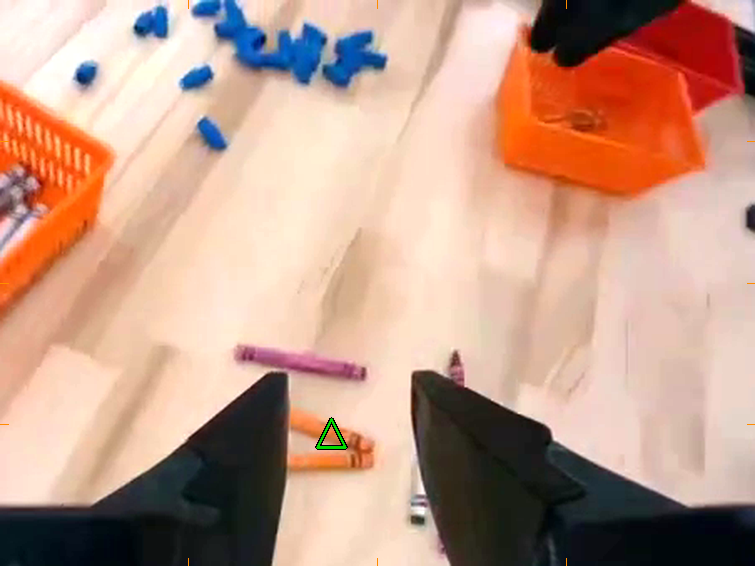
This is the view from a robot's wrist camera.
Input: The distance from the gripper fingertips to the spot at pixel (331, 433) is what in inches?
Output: 8.2 inches
